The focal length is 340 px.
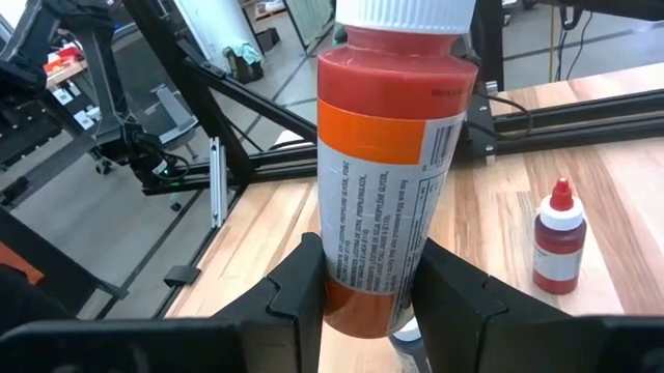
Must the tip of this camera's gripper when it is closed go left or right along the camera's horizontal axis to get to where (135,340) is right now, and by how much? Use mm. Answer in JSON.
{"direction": "left", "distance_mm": 31}

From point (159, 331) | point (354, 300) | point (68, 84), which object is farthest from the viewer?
point (68, 84)

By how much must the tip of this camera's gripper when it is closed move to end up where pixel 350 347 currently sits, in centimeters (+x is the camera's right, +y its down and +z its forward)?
(0.6, 13.7, 21.6)

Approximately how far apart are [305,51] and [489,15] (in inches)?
153.23

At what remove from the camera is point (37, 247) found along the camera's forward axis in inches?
63.23

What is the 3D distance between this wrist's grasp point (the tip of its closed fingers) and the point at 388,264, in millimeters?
29

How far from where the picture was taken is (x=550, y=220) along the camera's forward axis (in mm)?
254

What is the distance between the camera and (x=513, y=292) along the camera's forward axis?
66 mm

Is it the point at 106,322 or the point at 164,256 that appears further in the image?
the point at 164,256

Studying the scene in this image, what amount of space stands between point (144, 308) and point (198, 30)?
3.190m

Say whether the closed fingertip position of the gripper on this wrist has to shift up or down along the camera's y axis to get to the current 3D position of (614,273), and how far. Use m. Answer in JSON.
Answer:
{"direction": "down", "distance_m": 0.058}

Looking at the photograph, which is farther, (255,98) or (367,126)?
(255,98)

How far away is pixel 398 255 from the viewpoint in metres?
0.080

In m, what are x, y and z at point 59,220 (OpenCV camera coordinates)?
(-2.387, 0.281, 2.890)

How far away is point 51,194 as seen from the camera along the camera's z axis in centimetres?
343.3

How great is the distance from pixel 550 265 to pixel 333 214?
0.276 meters

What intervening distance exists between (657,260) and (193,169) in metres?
0.727

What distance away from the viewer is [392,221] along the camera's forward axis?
0.241ft

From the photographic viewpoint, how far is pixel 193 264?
49.7 cm

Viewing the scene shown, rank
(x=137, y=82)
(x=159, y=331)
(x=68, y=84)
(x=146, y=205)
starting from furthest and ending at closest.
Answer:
(x=68, y=84) > (x=146, y=205) > (x=137, y=82) > (x=159, y=331)

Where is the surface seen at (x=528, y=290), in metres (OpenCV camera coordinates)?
(0.182, 0.096, 0.309)

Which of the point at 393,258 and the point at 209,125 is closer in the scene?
the point at 393,258

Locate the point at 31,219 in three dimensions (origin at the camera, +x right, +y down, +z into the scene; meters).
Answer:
(-2.805, 0.290, 3.081)

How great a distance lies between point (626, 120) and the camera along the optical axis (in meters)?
0.404

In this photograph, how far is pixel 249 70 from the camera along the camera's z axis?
4.042 meters

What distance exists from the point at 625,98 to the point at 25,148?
4.305 m

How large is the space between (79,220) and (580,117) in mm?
3393
